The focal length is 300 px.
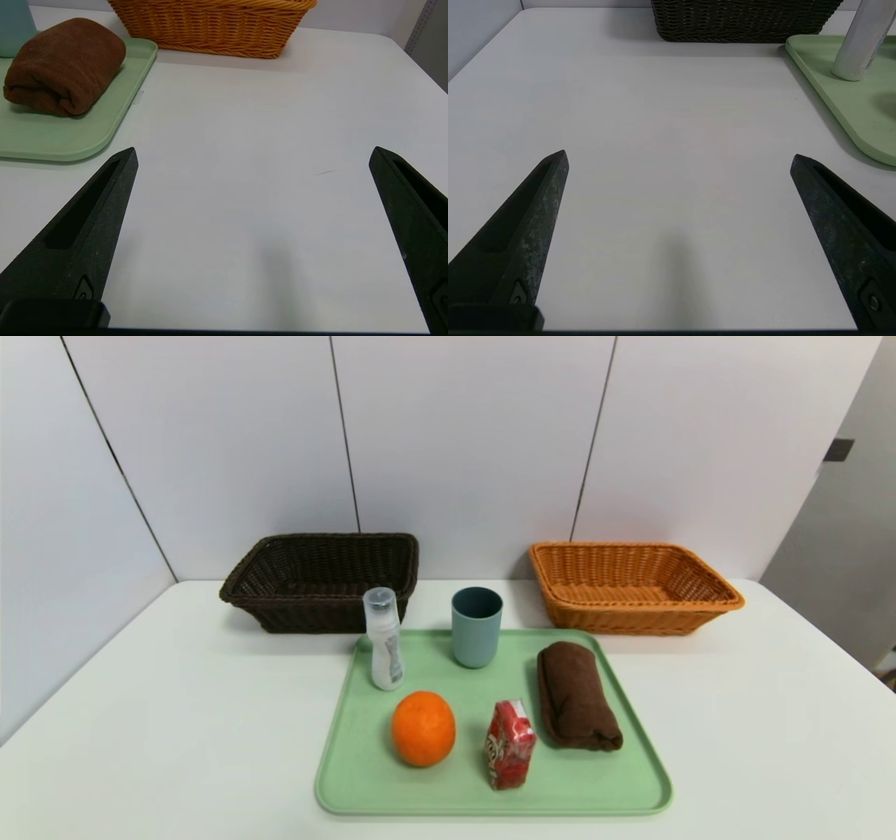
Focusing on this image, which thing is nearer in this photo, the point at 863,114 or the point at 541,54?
the point at 863,114

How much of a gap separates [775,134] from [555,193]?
0.230 meters

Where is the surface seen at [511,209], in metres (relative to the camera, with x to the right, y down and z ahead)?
(-0.047, 0.012, 0.085)

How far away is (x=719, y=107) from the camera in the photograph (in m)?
0.316

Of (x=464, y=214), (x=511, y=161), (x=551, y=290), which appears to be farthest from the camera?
(x=511, y=161)

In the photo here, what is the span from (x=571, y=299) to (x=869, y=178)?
0.238 m

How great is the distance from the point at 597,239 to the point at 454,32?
363 mm

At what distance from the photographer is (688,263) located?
0.617ft

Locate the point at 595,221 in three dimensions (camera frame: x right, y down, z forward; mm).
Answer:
(-54, 37, 209)

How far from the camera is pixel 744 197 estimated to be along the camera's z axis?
228 millimetres

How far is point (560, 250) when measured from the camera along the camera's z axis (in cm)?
19.1

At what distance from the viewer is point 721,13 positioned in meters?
0.409

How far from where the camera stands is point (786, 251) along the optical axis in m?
0.196

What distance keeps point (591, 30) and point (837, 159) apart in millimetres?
406

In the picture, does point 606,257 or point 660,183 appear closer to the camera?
point 606,257

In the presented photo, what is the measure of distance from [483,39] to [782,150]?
1.479ft

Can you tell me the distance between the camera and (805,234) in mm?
206

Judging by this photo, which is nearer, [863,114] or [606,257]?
[606,257]

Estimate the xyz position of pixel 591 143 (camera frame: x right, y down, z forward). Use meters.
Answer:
(-0.073, -0.022, 0.270)

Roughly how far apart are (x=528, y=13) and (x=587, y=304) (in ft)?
1.821

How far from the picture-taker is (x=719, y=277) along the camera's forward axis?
182mm

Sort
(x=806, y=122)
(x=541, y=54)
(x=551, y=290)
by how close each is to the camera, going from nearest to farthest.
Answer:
1. (x=551, y=290)
2. (x=806, y=122)
3. (x=541, y=54)

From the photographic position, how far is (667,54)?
0.411 metres
